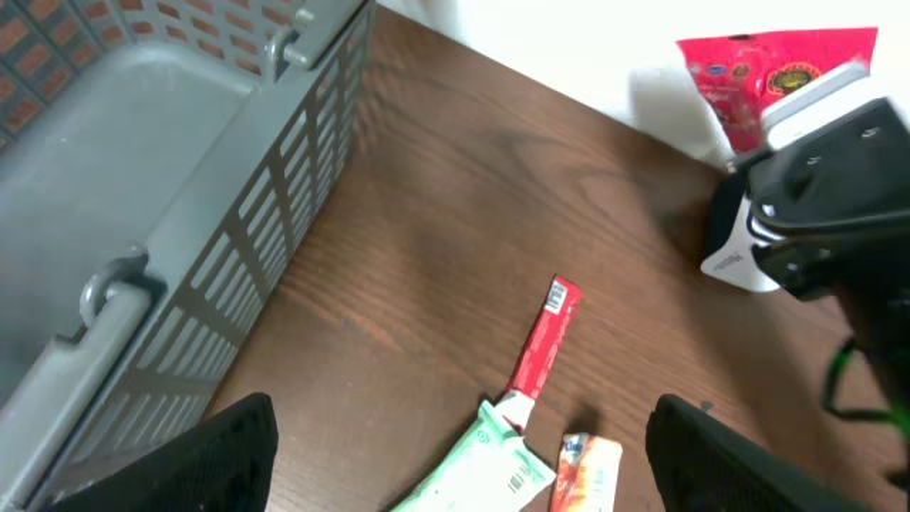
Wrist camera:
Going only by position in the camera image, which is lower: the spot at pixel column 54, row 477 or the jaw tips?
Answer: the spot at pixel column 54, row 477
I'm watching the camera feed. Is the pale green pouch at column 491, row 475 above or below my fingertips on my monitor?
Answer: below
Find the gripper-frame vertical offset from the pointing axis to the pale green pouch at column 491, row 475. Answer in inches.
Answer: down 9.7 inches
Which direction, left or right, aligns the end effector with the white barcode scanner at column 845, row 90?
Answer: right
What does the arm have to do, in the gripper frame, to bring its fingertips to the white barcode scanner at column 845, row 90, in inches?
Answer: right 6.5 inches / up 2.0 inches / forward 5.3 inches
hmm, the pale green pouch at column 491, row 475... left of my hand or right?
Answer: right
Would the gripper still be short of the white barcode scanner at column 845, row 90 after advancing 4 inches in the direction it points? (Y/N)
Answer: Y
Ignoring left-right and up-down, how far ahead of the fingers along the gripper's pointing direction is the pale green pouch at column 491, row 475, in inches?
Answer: 7.2 inches
